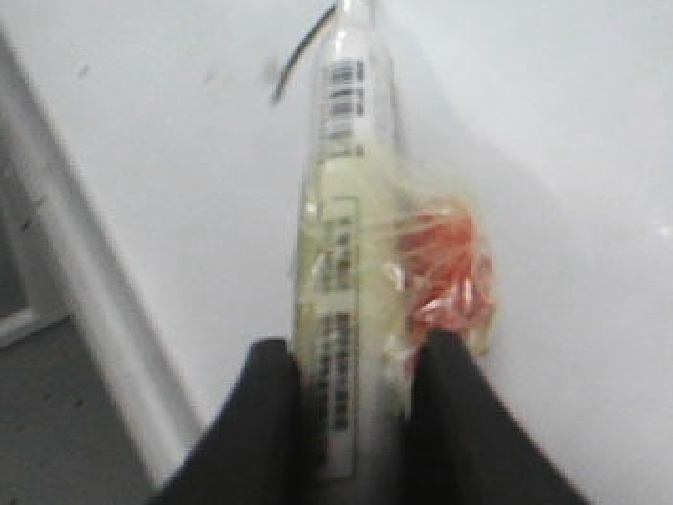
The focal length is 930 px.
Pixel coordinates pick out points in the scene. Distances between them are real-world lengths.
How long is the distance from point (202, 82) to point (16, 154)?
0.246ft

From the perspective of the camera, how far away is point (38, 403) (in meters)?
1.107

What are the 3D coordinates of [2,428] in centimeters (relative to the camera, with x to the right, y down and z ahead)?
(-37.4, 19.5, 109.1)

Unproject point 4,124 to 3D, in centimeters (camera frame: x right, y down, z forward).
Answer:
(-9.3, -3.6, 26.4)

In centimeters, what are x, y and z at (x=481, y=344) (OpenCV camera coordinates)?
(2.1, 1.3, 13.8)

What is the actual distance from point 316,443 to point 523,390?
73 millimetres

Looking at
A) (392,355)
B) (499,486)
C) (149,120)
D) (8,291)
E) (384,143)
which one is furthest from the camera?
(8,291)

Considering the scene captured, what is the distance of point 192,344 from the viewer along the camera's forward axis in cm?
22.7

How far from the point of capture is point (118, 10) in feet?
0.763

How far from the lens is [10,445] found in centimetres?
108.4

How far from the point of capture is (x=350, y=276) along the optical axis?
121 mm

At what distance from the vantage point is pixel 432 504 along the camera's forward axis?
95 mm

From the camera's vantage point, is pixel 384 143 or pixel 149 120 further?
pixel 149 120

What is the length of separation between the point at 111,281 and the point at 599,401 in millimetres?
133

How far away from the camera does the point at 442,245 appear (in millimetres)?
135

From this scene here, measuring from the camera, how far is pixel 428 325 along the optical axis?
126 millimetres

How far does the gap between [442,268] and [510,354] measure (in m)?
0.044

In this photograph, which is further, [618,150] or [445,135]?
[445,135]

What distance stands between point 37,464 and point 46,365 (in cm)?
11.2

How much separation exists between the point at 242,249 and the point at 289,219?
17 millimetres

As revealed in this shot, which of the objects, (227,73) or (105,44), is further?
(105,44)

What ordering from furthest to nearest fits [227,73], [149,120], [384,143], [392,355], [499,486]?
[149,120] → [227,73] → [384,143] → [392,355] → [499,486]

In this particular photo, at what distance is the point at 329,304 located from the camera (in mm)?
118
